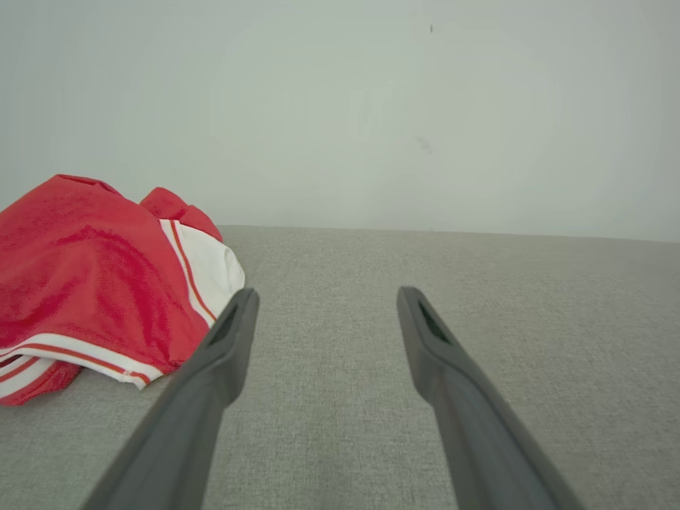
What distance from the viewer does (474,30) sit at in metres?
0.488

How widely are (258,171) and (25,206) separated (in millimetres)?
350

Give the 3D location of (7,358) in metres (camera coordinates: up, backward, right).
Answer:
(-0.063, -0.192, -0.201)

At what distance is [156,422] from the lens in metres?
0.061

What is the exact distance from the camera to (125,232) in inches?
10.28

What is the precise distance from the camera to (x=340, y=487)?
0.178 m

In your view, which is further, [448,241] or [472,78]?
[472,78]

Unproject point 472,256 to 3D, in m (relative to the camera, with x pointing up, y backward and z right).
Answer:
(-0.001, -0.373, 0.138)

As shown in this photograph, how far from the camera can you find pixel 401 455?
7.56 inches

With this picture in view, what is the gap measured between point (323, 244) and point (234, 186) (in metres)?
0.278

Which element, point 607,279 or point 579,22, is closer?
point 607,279

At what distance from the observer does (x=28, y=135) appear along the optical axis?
1.714 feet

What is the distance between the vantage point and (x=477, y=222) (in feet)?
2.126

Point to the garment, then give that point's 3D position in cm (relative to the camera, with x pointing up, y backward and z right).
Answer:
(50,283), at (-2.0, -22.6, -20.2)

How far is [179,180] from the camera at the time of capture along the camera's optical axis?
1.890ft

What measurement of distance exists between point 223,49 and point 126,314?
1.388 ft

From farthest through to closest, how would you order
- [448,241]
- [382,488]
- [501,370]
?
[448,241] → [501,370] → [382,488]

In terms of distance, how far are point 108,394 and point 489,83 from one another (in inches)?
23.63
